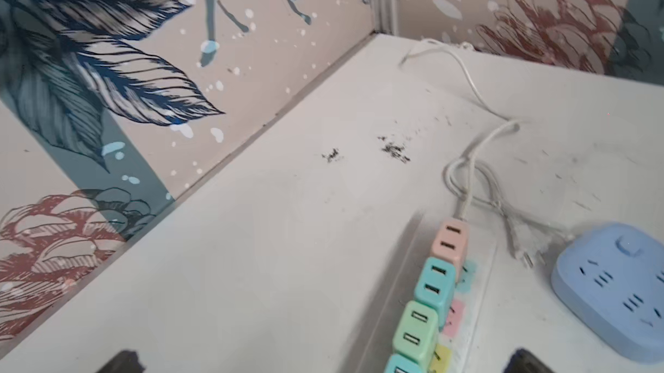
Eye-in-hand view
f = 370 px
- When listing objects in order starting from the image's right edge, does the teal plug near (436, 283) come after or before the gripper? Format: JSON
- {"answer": "before"}
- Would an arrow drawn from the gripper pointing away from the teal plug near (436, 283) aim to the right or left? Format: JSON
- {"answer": "left"}
